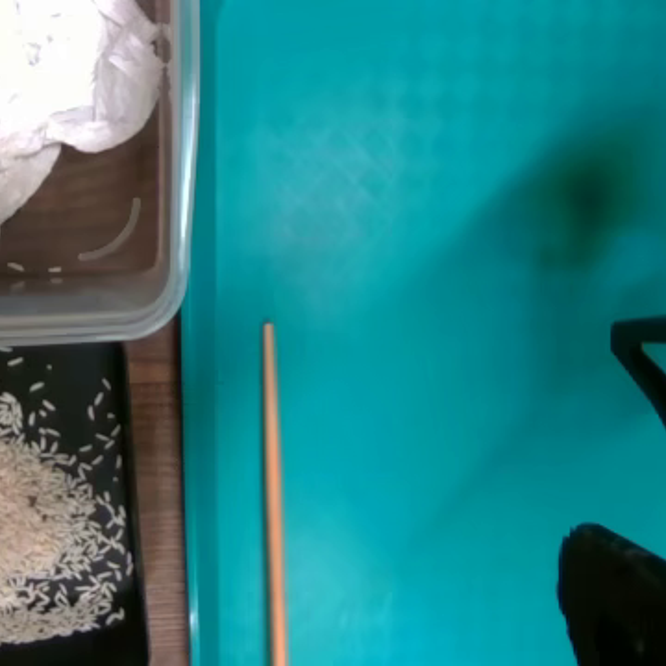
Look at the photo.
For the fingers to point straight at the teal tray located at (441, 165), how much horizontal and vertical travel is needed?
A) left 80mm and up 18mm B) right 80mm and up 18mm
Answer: B
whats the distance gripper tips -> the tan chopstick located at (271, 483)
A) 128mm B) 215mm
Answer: B
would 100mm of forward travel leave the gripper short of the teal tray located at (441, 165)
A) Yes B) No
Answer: A
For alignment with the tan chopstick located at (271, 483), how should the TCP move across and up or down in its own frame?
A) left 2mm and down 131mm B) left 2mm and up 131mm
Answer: A
